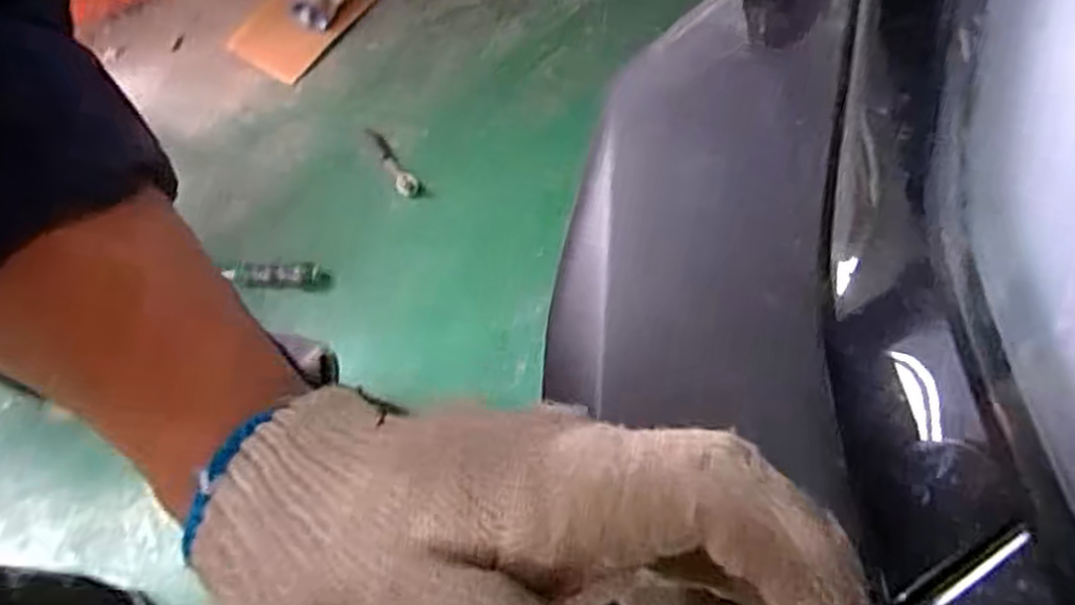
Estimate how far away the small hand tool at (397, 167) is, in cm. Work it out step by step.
Opposite edges: (365, 131), (422, 198)
True size across the view ≈ 14.1 cm
Size in the image = √((422 − 365)² + (198 − 131)²) = 88 px
Focal length ≈ 760 px
Depth = focal length × true size / size in the image = 760 × 14.1 / 88 = 121.8 cm
